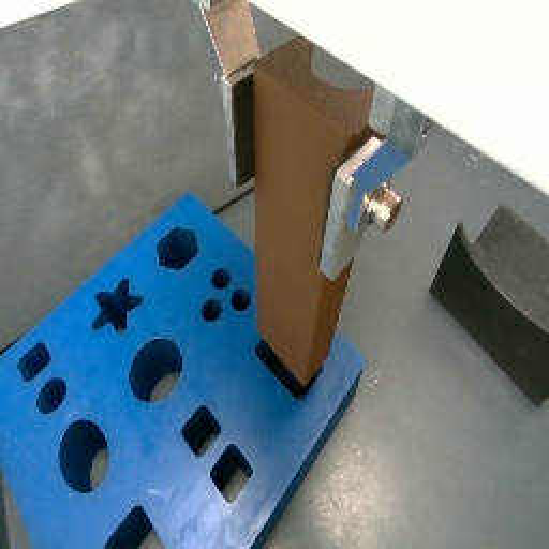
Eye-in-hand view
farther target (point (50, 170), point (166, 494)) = point (50, 170)
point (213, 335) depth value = 28.5 cm
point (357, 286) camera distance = 36.3 cm
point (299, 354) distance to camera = 21.6 cm
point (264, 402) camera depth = 25.6 cm
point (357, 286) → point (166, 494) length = 23.7 cm
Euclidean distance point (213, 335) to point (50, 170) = 22.3 cm
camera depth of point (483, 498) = 26.4 cm
